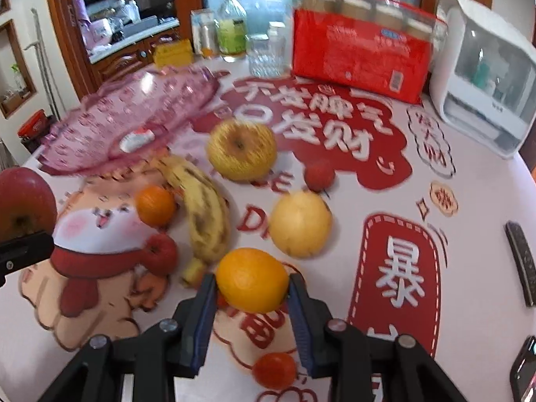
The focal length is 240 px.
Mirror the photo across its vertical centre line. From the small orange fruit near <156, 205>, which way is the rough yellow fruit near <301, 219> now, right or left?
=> left
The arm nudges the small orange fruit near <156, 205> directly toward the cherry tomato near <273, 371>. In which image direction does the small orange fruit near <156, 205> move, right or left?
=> right
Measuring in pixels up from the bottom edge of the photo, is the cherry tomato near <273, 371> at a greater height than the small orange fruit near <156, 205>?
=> no
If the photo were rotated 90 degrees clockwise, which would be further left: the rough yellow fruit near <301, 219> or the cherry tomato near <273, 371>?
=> the cherry tomato
